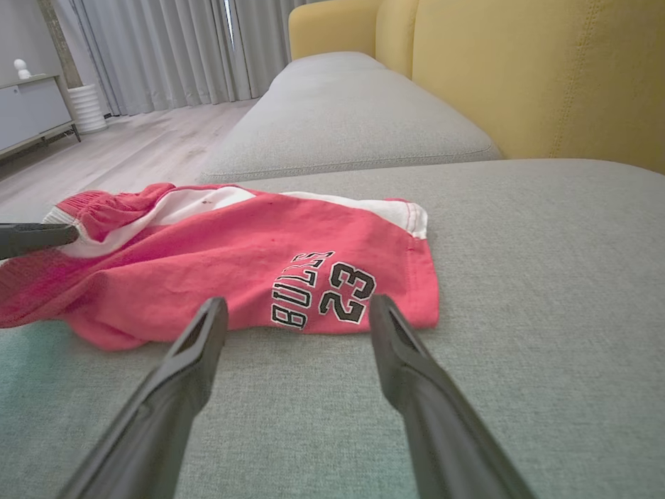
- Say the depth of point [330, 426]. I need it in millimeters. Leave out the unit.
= 159
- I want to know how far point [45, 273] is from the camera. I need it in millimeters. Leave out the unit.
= 187
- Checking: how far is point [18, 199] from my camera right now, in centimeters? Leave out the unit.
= 160.5
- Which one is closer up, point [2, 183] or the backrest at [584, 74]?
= backrest at [584, 74]
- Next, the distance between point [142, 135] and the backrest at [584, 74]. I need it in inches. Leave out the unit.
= 109.9
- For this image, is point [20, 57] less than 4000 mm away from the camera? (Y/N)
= Y
